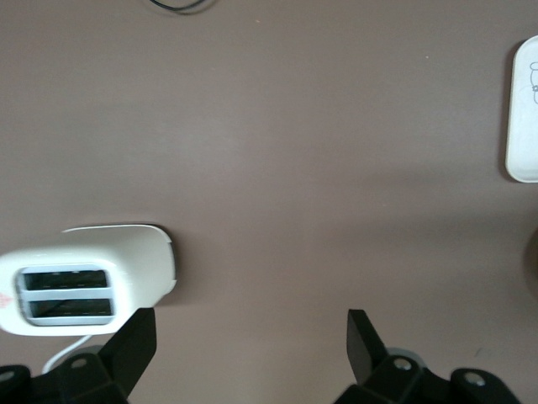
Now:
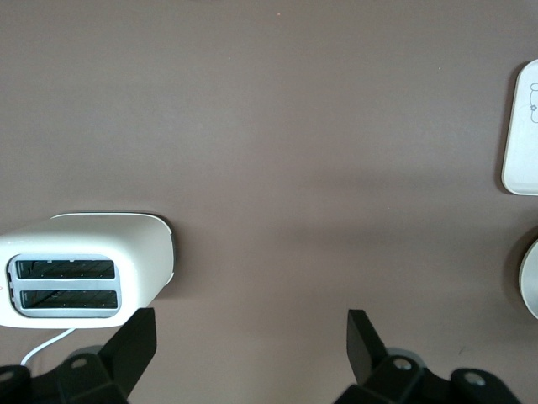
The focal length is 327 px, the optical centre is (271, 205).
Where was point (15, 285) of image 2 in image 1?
[23, 296]
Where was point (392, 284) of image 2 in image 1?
[395, 283]
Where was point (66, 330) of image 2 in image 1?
[81, 337]
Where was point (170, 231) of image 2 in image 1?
[168, 240]
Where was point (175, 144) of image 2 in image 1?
[168, 156]
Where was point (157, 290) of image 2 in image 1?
[156, 298]
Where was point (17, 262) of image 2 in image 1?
[25, 274]
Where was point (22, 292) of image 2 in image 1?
[30, 302]
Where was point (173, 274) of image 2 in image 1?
[175, 282]
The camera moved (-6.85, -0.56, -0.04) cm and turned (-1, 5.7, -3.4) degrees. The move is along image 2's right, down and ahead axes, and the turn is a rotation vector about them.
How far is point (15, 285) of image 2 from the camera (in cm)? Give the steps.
Match in image 1: (23, 296)
Lens distortion: small
Corrected for the turn = (23, 296) rotated by (1, -5.7, 3.4) degrees = (-37, 280)
Parallax in x = -37 - 15 = -52 px
Pixels from centre = -37 - 271 = -308 px
Depth = (focal length * move right - pixels from centre * move ahead) / parallax = (327 * (-6.85) - (-308) * (-0.04)) / (-52) = (-2239.95 - 12.32) / (-52) = -2252.27 / (-52) = 43.3 cm
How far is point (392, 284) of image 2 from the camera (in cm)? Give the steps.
Match in image 1: (395, 283)
Lens distortion: small
Corrected for the turn = (395, 283) rotated by (1, -5.7, 3.4) degrees = (354, 281)
Parallax in x = 354 - 392 = -38 px
Pixels from centre = 354 - 271 = 83 px
Depth = (focal length * move right - pixels from centre * move ahead) / parallax = (327 * (-6.85) - 83 * (-0.04)) / (-38) = (-2239.95 - (-3.32)) / (-38) = -2236.63 / (-38) = 58.9 cm
